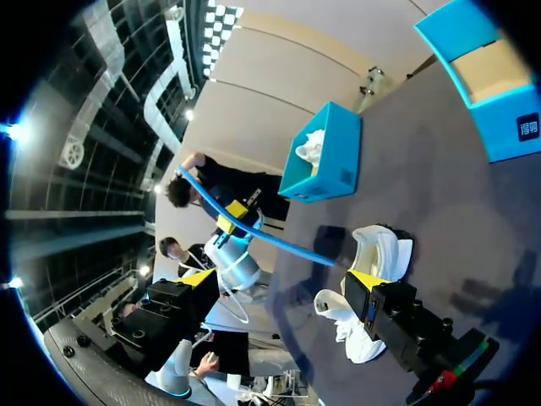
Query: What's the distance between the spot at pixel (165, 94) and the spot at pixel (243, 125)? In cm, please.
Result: 414.0 cm
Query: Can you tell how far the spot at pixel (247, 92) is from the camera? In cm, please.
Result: 170.0 cm
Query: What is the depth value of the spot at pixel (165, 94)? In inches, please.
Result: 138.1 in
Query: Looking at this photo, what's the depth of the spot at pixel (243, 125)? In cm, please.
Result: 180.6 cm
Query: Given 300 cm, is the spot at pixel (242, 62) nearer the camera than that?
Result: Yes
